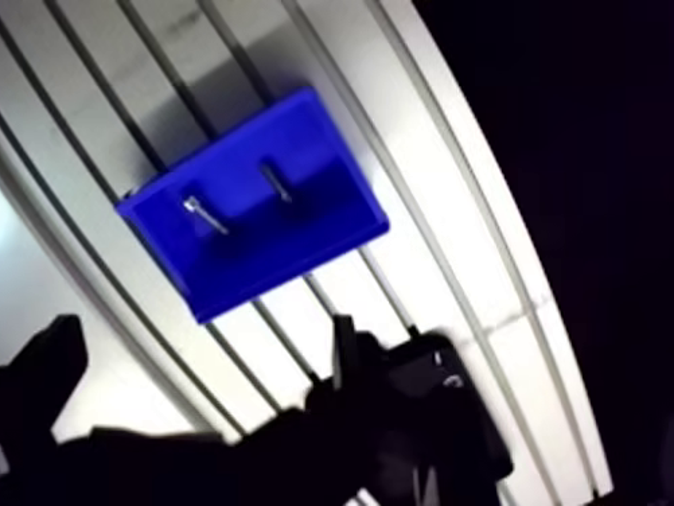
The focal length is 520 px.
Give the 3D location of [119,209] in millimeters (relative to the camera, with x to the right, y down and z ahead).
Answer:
(-142, -29, 315)

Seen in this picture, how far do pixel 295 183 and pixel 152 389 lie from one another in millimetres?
242

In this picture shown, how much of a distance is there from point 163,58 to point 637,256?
147.2 centimetres

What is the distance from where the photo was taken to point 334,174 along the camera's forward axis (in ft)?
1.24

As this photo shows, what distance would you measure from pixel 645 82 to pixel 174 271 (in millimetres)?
1354

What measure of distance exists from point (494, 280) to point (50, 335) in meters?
0.35

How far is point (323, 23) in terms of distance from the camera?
336mm

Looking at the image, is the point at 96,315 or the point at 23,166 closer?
the point at 23,166

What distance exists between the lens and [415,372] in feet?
1.46

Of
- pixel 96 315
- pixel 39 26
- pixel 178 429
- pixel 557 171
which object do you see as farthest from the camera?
pixel 557 171

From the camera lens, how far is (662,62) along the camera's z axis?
115.8 cm

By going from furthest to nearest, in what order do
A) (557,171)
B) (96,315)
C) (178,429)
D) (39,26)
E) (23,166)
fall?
(557,171) → (178,429) → (96,315) → (23,166) → (39,26)

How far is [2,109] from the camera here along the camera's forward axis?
0.35 meters

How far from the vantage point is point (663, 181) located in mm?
1286

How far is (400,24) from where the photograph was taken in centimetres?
33.6

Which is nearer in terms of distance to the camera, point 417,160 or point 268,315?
point 417,160

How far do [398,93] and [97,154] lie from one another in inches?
9.32

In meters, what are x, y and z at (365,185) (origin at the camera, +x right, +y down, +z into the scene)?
(0.017, -0.041, 0.311)

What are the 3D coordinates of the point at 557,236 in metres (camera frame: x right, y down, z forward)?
(0.619, -0.049, 1.351)

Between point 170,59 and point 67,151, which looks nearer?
point 170,59

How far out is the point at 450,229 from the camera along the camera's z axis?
1.310 ft

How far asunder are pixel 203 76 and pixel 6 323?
0.31m

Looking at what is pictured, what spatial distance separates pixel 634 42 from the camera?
113.9 centimetres
